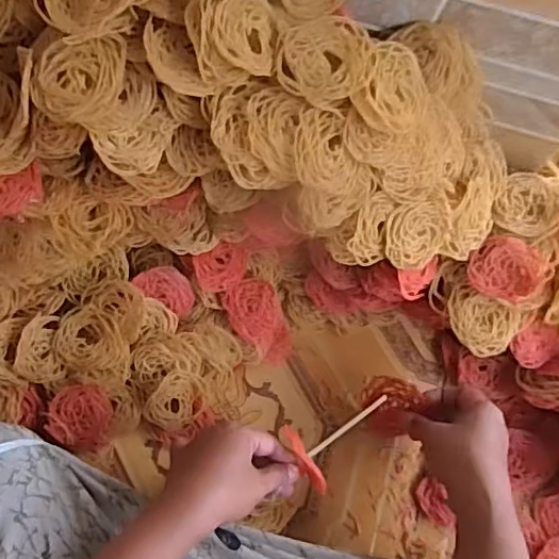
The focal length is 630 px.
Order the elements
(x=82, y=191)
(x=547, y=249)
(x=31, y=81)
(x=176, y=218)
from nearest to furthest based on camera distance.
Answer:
(x=31, y=81) → (x=82, y=191) → (x=176, y=218) → (x=547, y=249)

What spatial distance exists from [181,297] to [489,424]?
277 millimetres

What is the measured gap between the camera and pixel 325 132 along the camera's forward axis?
47.8 centimetres

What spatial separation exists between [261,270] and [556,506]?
0.352 metres

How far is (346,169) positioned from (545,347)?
0.926ft

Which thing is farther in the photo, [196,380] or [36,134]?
[196,380]

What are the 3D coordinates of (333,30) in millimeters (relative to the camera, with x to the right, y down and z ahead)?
(31, -165, 464)

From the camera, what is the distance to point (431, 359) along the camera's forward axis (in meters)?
0.672

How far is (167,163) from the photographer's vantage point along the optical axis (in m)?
0.471

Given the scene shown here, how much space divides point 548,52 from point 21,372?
492 mm

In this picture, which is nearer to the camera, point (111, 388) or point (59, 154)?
point (59, 154)

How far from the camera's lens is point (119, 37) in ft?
1.414

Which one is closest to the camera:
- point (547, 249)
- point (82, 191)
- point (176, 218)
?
point (82, 191)

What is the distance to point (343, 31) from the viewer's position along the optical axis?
465mm

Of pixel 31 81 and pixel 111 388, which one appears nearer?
pixel 31 81

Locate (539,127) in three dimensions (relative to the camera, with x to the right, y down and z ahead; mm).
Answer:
(212, -124, 606)

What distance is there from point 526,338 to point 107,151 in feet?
1.361

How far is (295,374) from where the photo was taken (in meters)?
0.633

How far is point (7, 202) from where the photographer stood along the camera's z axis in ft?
1.513

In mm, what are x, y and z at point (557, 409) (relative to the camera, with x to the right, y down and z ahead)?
(251, 125, 636)

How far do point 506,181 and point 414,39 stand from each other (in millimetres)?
157

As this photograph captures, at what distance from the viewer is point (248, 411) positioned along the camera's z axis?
0.609 metres

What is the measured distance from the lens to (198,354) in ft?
1.881
